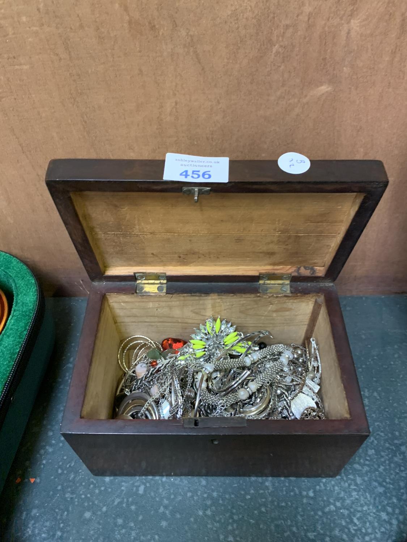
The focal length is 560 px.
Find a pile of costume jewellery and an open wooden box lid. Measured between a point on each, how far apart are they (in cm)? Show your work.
Pile of costume jewellery: at (219, 377), depth ≈ 50.8 cm
Open wooden box lid: at (220, 219), depth ≈ 45.3 cm
Gap across the image ≈ 13.8 cm
Depth gap = 50.8 - 45.3 = 5.5 cm
Straight-line distance = √(gap across the image² + depth gap²) = √(13.8² + 5.5²) = 14.9 cm
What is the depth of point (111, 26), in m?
0.420
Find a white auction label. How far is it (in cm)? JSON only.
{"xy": [196, 168], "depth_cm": 41.7}
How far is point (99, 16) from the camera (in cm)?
41.5
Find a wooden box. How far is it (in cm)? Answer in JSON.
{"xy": [206, 287], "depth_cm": 49.5}
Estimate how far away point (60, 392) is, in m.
0.567
